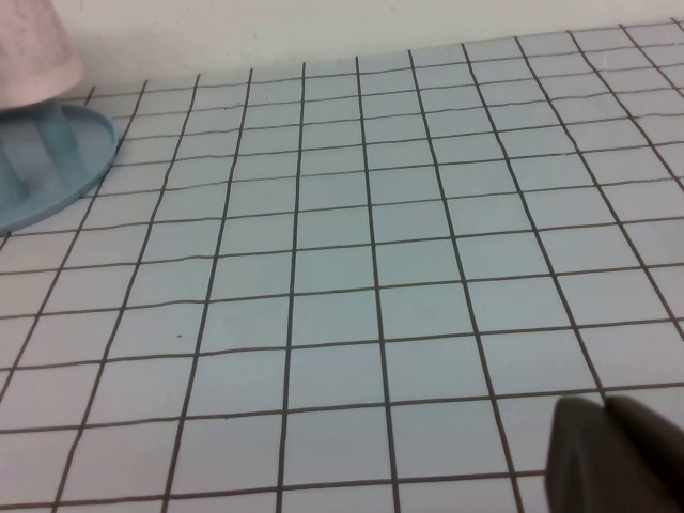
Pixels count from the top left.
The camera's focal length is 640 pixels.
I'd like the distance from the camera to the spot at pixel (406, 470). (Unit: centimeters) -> The spot at pixel (406, 470) sits about 25 centimeters away.
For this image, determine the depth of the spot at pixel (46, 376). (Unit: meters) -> Roughly 0.30 meters.
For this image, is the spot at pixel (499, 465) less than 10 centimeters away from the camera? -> No
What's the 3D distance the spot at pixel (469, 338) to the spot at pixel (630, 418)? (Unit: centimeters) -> Around 20 centimeters.
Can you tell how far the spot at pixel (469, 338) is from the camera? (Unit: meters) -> The depth is 0.30 meters.
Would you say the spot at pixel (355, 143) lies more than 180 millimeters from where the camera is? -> Yes
